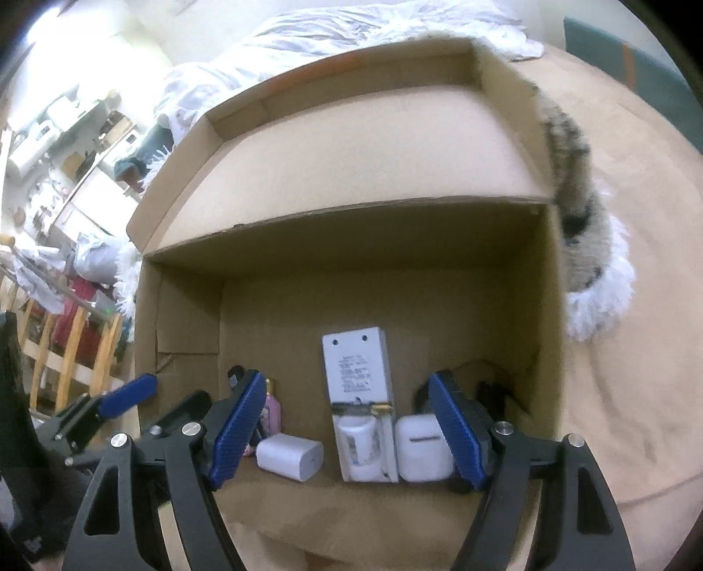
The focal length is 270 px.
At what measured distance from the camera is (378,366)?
18.5 centimetres

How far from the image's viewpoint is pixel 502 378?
0.169 meters

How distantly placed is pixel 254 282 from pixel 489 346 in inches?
8.57

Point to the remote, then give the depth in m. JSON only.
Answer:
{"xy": [357, 367], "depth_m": 0.190}

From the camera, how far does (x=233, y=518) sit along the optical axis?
0.121m

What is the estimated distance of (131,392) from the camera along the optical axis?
5.84 inches

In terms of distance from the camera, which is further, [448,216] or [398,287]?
[398,287]

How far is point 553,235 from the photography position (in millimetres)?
85

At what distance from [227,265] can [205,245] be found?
0.049 meters

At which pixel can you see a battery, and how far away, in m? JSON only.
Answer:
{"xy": [363, 410], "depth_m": 0.181}

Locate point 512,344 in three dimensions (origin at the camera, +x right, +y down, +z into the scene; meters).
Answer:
(0.108, 0.027, 0.155)

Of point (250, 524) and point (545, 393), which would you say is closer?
point (545, 393)

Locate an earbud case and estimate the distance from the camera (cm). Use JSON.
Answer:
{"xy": [421, 455], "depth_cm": 16.3}

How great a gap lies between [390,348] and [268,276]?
0.433 feet

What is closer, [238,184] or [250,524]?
[250,524]

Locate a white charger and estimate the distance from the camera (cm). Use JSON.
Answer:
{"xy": [289, 457], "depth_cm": 17.9}

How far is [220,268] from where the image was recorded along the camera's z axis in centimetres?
21.6

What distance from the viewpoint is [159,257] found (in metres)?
0.177

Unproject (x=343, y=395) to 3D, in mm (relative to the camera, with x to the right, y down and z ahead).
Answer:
(-5, 67, 190)

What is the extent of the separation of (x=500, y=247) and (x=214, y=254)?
0.192 metres

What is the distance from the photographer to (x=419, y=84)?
0.570ft
